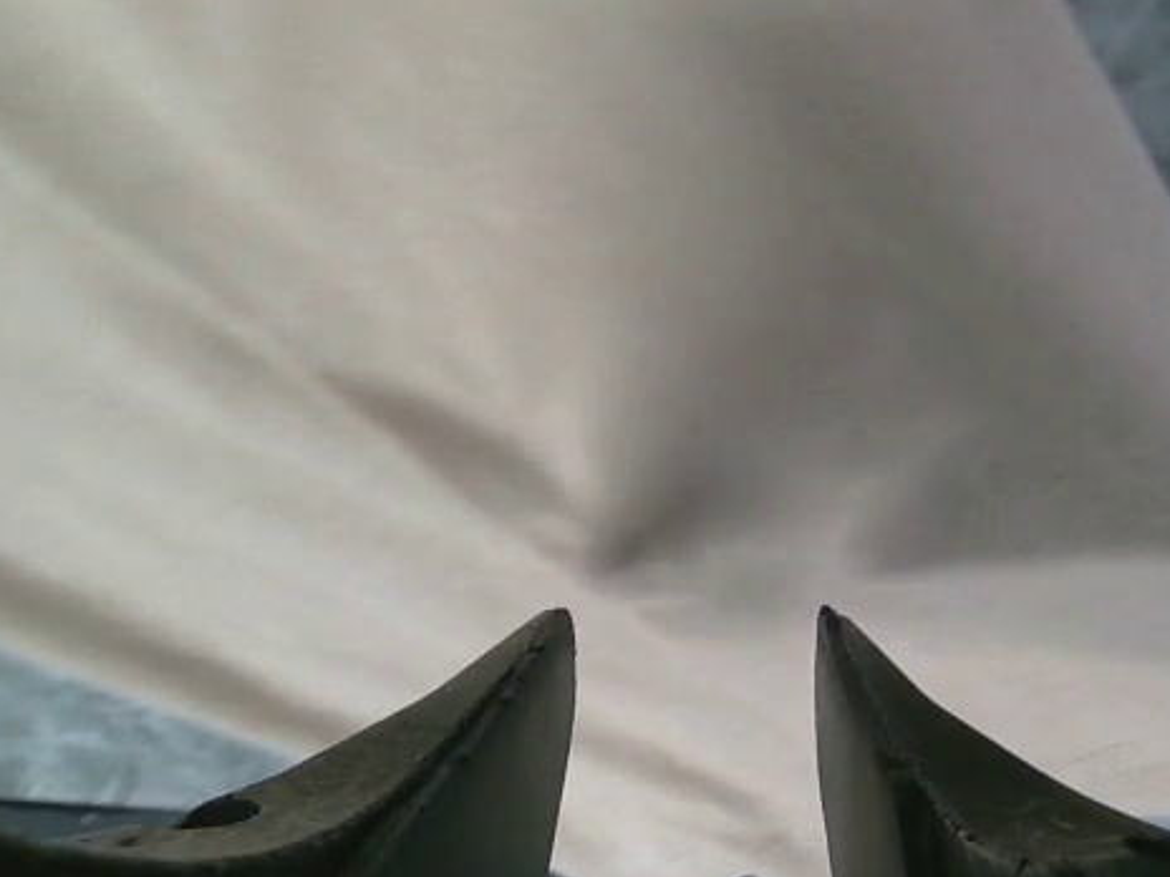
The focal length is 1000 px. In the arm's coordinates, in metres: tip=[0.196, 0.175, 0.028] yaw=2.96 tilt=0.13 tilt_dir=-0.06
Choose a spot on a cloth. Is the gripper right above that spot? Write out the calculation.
Cloth: pixel (616, 530)
Going straight down, the gripper lands at: (706, 556)
Error right in the image ≈ -0.014 m
Error up in the image ≈ 0.006 m
Image right, in the arm's axes = (cos(yaw), sin(yaw)) = (cos(2.96), sin(2.96)) = (-0.984, 0.181)
Image up, in the arm's axes = (-sin(yaw), cos(yaw)) = (-0.181, -0.984)
Move = error right × image right + error up × image up = -0.014 × (-0.984, 0.181) + 0.006 × (-0.181, -0.984) = (0.013, -0.008) m
Goal = tip + move = (0.196, 0.175) + (0.013, -0.008) = (0.209, 0.167) m
Length of the move = √(0.013² + (-0.008)²) = 0.015 m
Lined up (within 0.02 m)? 0.015 < 0.02, so yes
